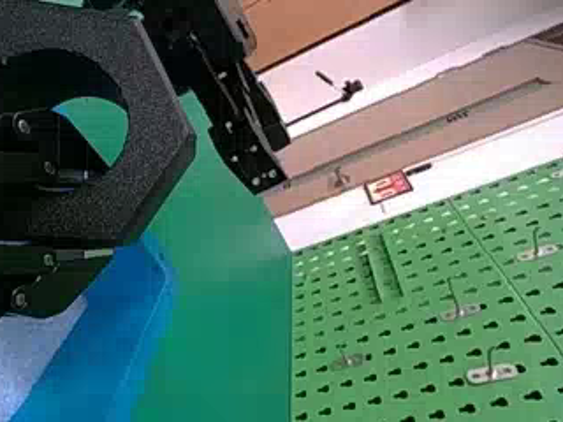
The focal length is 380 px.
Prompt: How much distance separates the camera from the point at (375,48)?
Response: 267.3 cm

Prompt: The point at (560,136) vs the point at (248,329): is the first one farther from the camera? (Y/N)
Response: Y

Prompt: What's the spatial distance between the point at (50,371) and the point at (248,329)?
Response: 46.4 cm

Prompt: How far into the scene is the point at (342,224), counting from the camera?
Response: 144.9 cm

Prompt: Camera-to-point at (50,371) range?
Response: 30.1 cm

